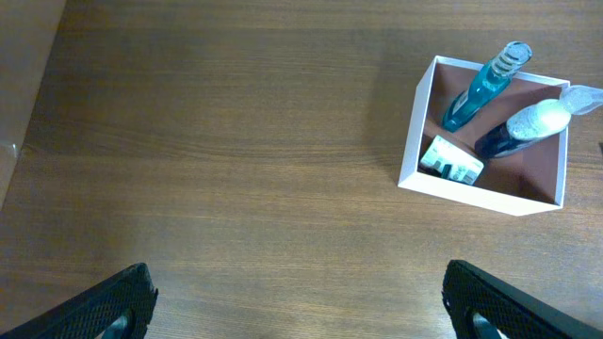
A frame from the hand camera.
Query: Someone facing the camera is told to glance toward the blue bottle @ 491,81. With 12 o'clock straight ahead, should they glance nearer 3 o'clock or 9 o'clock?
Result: 9 o'clock
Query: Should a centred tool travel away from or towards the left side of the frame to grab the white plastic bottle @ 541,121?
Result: away from
